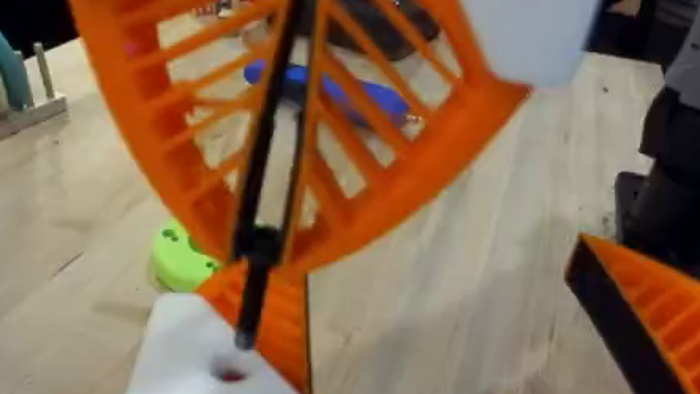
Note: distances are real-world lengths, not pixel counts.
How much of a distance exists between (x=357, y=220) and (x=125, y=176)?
1.409ft

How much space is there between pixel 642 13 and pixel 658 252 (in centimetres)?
163.6

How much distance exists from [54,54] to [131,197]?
0.368 metres

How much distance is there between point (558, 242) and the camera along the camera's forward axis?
488 millimetres

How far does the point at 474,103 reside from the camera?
0.115 meters

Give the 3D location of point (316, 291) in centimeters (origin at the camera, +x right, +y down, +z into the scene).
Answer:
(-2.4, 6.8, 40.7)

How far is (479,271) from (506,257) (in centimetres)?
3.3

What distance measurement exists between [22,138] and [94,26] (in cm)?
51.1

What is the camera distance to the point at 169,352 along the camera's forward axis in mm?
104

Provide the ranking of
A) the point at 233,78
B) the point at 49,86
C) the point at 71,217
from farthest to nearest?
the point at 233,78
the point at 49,86
the point at 71,217

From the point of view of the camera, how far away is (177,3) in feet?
0.384

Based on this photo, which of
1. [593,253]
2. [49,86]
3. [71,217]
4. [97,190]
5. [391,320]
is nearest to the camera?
[593,253]

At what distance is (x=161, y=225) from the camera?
454 mm

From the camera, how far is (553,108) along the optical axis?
2.366ft

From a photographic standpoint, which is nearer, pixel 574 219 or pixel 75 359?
pixel 75 359

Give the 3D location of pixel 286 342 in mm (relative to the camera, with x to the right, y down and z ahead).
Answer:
(-13, 30, 115)

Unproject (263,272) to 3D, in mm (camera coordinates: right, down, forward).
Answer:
(-18, 16, 119)

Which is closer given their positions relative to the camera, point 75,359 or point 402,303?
point 75,359

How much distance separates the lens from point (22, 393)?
0.311m

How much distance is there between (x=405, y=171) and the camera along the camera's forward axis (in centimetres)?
12.6

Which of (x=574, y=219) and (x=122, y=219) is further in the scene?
(x=574, y=219)

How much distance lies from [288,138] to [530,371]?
1.104 feet

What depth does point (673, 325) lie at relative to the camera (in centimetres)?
19.2
